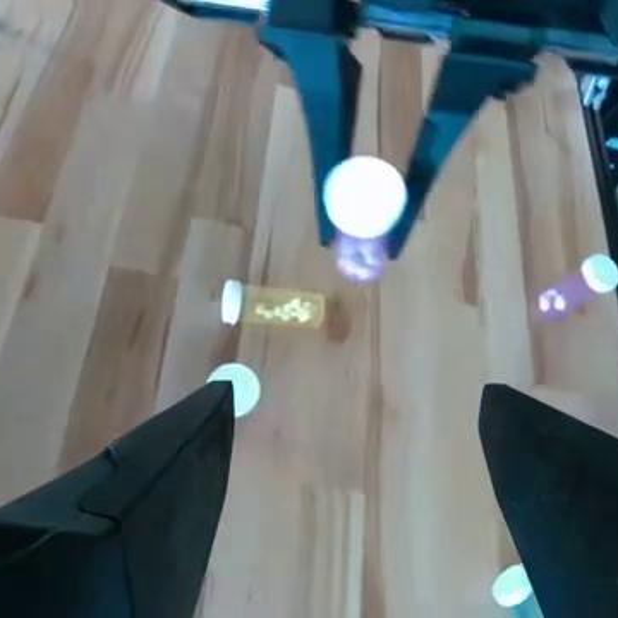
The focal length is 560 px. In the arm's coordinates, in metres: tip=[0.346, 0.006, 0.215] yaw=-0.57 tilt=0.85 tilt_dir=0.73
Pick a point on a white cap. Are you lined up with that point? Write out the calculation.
White cap: pixel (366, 186)
Where the gripper would land if lowered straight down: (216, 526)
Error right in the image ≈ 0.017 m
Error up in the image ≈ 0.087 m
Image right, in the arm's axes = (cos(yaw), sin(yaw)) = (cos(-0.57), sin(-0.57)) = (0.842, -0.540)
Image up, in the arm's axes = (-sin(yaw), cos(yaw)) = (0.540, 0.842)
Move = error right × image right + error up × image up = 0.017 × (0.842, -0.540) + 0.087 × (0.540, 0.842) = (0.061, 0.064) m
Target = tip + move = (0.346, 0.006) + (0.061, 0.064) = (0.407, 0.070) m
Distance to move = √(0.061² + 0.064²) = 0.088 m
Lined up (within 0.02 m)? 0.088 ≥ 0.02, so no
